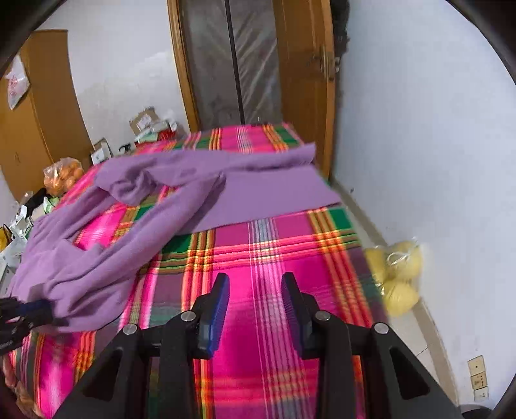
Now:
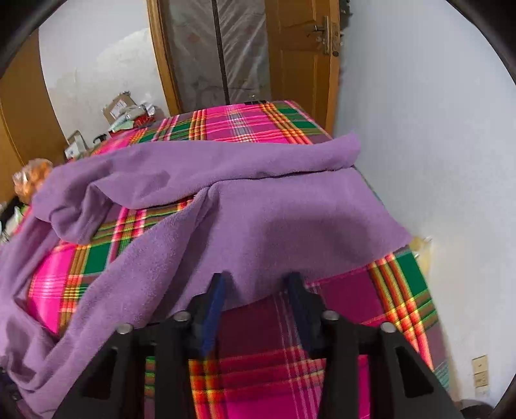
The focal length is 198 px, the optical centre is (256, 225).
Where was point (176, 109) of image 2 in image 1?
[195, 126]
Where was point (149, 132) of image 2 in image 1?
[179, 144]
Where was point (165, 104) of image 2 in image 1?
[186, 121]
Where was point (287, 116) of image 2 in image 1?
[280, 135]
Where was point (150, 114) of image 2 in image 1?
[173, 130]
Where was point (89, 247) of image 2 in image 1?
[138, 207]
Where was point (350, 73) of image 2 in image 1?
[349, 95]
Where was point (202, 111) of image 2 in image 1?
[218, 130]
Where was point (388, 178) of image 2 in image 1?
[382, 190]
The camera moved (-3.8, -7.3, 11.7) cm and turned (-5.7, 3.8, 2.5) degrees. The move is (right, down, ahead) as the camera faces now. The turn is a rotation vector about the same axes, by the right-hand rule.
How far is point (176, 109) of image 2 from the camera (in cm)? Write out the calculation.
Same point in image 1: (195, 126)
Lens distortion: too large to triangulate
Estimated depth ≈ 114.7 cm
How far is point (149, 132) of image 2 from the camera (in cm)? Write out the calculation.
Same point in image 1: (179, 144)
Lens distortion: too large to triangulate
Estimated depth ≈ 33.8 cm
